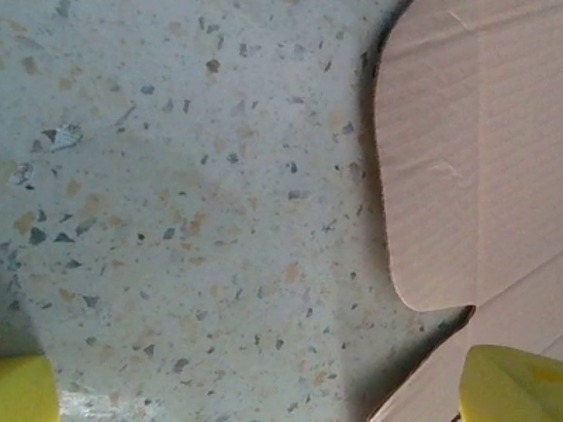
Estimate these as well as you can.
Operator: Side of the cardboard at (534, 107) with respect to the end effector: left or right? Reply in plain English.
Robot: To bring the tool in line with the cardboard at (534, 107), nudge it right.
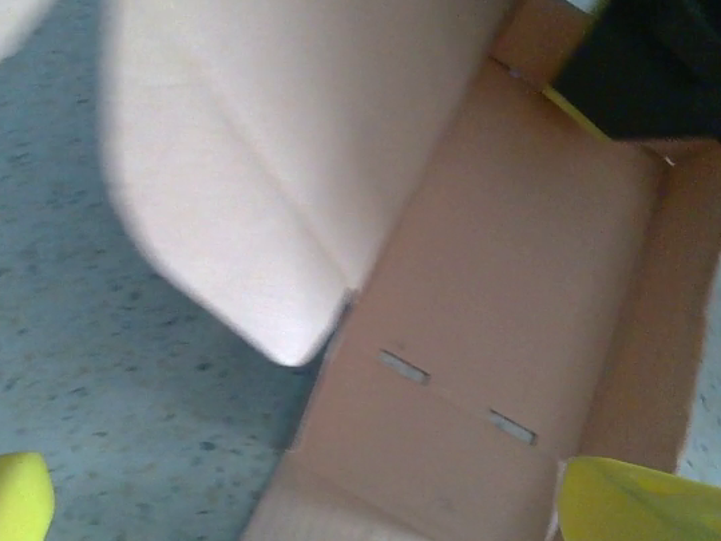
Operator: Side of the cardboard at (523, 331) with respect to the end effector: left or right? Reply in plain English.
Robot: To bring the tool in line with the cardboard at (523, 331), nudge it right.
